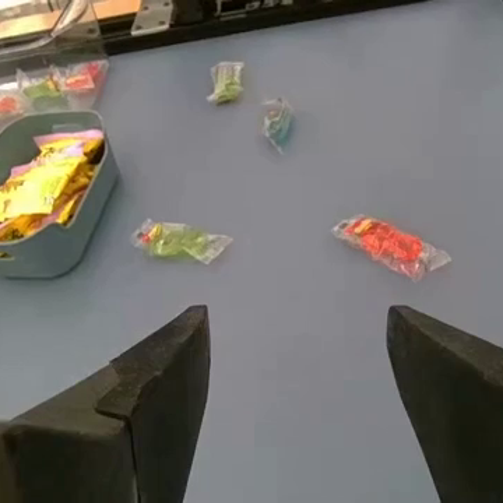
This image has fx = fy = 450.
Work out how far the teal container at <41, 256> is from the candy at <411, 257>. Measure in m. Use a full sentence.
The distance from the teal container at <41, 256> to the candy at <411, 257> is 0.274 metres.
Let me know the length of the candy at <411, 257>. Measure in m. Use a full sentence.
At full length, the candy at <411, 257> measures close to 0.074 metres.
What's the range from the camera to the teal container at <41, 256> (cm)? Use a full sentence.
The teal container at <41, 256> has a depth from the camera of 34.3 centimetres.
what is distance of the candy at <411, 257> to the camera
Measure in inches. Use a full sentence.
The range from the camera to the candy at <411, 257> is 12.5 inches.
